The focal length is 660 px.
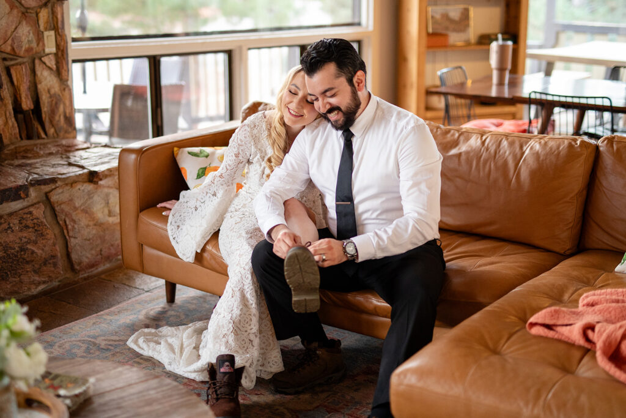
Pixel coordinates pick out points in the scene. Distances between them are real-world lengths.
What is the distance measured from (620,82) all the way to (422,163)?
2.99 m

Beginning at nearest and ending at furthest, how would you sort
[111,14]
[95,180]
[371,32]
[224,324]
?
1. [224,324]
2. [95,180]
3. [111,14]
4. [371,32]

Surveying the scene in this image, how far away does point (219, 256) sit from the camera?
8.20 feet

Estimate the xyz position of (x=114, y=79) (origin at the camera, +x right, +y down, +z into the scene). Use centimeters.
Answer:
(-123, -80, 409)

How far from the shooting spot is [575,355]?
160 centimetres

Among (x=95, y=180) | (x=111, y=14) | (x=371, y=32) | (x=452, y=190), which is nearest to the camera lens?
(x=452, y=190)

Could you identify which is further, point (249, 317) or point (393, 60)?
point (393, 60)

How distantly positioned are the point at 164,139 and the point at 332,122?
3.20 ft

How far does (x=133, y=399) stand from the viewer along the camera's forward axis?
1.41 m

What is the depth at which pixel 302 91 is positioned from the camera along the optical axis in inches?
91.9

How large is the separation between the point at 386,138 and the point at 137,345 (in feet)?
4.04

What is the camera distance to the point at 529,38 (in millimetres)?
7582

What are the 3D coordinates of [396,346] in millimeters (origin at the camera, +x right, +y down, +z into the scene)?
(236, 387, 1862)

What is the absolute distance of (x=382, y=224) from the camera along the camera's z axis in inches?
88.0

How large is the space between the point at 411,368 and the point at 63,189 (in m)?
2.17

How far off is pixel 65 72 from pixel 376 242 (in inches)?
90.5

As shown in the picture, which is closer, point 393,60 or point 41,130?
point 41,130

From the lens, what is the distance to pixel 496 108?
19.1 feet

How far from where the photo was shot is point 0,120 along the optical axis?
327cm

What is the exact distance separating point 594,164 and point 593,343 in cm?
95

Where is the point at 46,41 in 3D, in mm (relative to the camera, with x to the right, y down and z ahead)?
(-1385, -868, 3430)

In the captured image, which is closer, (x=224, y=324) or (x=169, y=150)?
(x=224, y=324)

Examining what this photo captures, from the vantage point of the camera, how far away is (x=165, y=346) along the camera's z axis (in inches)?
97.1
